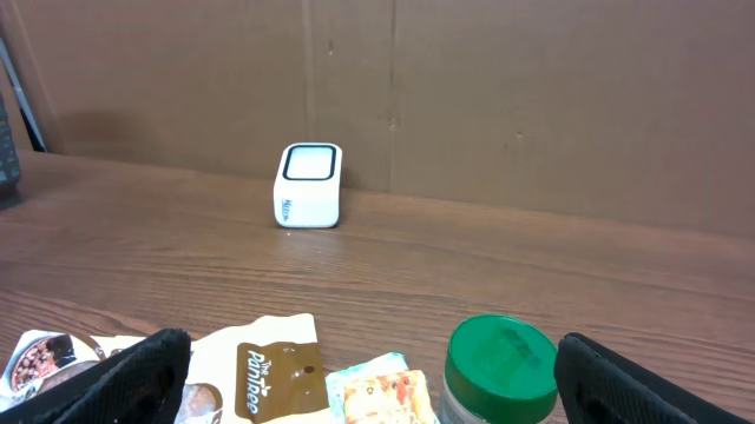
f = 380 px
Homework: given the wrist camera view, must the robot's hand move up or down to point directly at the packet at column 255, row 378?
down

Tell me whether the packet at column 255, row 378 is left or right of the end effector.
left

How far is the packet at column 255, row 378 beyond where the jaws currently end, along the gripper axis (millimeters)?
129

